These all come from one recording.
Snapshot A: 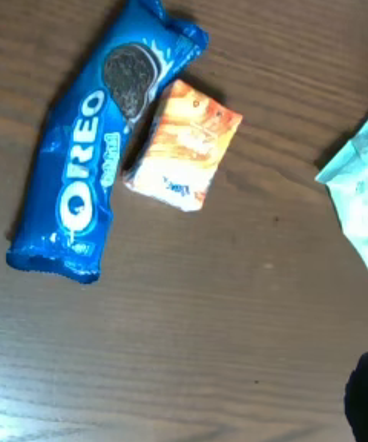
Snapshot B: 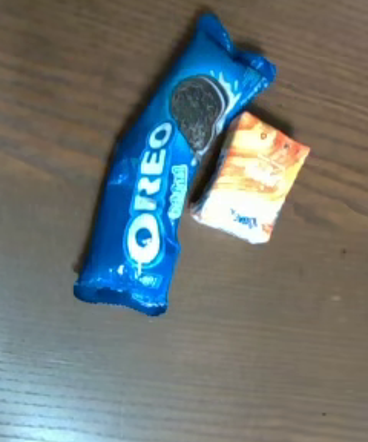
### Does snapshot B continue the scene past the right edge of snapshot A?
No

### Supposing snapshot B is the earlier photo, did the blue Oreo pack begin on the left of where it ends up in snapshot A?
No

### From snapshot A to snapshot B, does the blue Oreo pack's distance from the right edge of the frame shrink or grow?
Shrink

